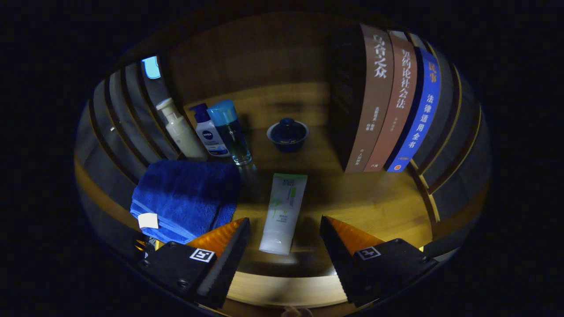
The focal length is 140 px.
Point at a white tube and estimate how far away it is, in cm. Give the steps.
Location: (283, 212)
Edges: (267, 210), (298, 216)
Span in the image = √((298 − 267)² + (216 − 210)²) = 32 px
True span ≈ 4.3 cm
Depth = focal length × true span ÷ span in the image = 140 × 4.3 ÷ 32 = 18.8 cm
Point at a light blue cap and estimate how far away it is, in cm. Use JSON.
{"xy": [223, 112], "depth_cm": 17.3}
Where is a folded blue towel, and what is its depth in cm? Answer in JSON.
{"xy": [187, 198], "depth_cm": 15.2}
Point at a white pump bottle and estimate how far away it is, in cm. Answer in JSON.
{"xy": [178, 130], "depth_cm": 20.6}
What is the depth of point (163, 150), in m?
0.255
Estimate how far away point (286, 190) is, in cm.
21.6
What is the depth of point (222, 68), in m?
0.218
